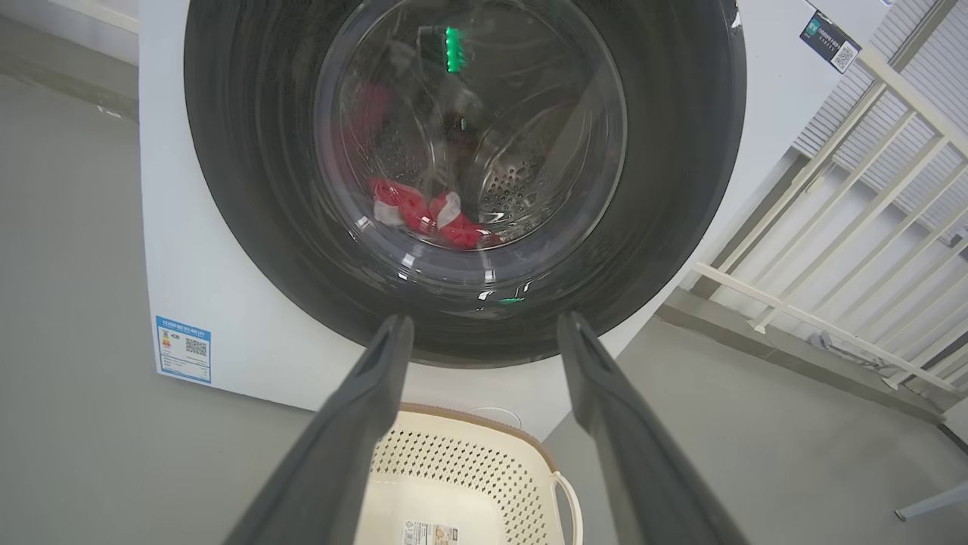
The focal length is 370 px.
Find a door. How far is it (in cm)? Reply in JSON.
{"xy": [249, 190], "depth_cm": 34.0}
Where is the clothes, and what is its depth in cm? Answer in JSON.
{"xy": [423, 211], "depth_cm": 47.9}
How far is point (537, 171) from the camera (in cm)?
43.0
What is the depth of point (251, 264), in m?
0.41
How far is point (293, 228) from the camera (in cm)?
36.4
